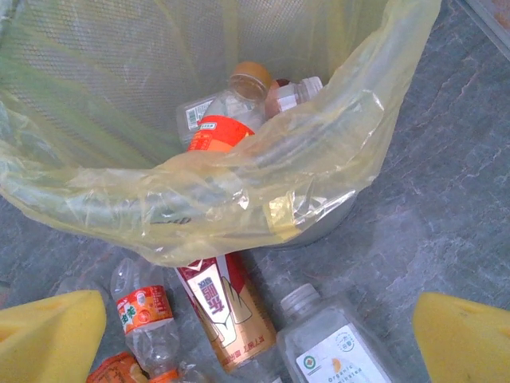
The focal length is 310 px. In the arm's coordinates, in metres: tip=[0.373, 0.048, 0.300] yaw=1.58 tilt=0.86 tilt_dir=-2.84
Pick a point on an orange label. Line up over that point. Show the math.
Orange label: at (216, 132)
Going straight down, the gripper lands at: (336, 304)
Offset right in the image ~ -0.074 m
Offset up in the image ~ 0.136 m
Image right, in the arm's axes = (cos(yaw), sin(yaw)) = (cos(1.58), sin(1.58)) = (-0.009, 1.000)
Image up, in the arm's axes = (-sin(yaw), cos(yaw)) = (-1.000, -0.009)
Move = offset right * image right + offset up * image up = -0.074 * (-0.009, 1.000) + 0.136 * (-1.000, -0.009) = (-0.135, -0.075) m
Goal = tip + move = (0.373, 0.048) + (-0.135, -0.075) = (0.238, -0.027) m
Distance to move = sqrt((-0.135)**2 + (-0.075)**2) = 0.154 m
Lined up before moving (within 0.02 m)? 0.154 >= 0.02, so no
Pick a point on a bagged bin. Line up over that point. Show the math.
Bagged bin: at (240, 195)
Going straight down, the gripper lands at: (336, 304)
Offset right in the image ~ -0.007 m
Offset up in the image ~ 0.036 m
Image right, in the arm's axes = (cos(yaw), sin(yaw)) = (cos(1.58), sin(1.58)) = (-0.009, 1.000)
Image up, in the arm's axes = (-sin(yaw), cos(yaw)) = (-1.000, -0.009)
Move = offset right * image right + offset up * image up = -0.007 * (-0.009, 1.000) + 0.036 * (-1.000, -0.009) = (-0.036, -0.007) m
Goal = tip + move = (0.373, 0.048) + (-0.036, -0.007) = (0.337, 0.041) m
Distance to move = sqrt((-0.036)**2 + (-0.007)**2) = 0.037 m
Lined up before moving (within 0.02 m)? 0.037 >= 0.02, so no
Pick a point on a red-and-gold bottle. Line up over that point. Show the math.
Red-and-gold bottle: at (224, 306)
Going straight down, the gripper lands at: (336, 304)
Offset right in the image ~ -0.111 m
Offset up in the image ~ -0.001 m
Image right, in the arm's axes = (cos(yaw), sin(yaw)) = (cos(1.58), sin(1.58)) = (-0.009, 1.000)
Image up, in the arm's axes = (-sin(yaw), cos(yaw)) = (-1.000, -0.009)
Move = offset right * image right + offset up * image up = -0.111 * (-0.009, 1.000) + (-0.001) * (-1.000, -0.009) = (0.002, -0.111) m
Goal = tip + move = (0.373, 0.048) + (0.002, -0.111) = (0.375, -0.063) m
Distance to move = sqrt(0.002**2 + (-0.111)**2) = 0.111 m
Lined up before moving (within 0.02 m)? 0.111 >= 0.02, so no
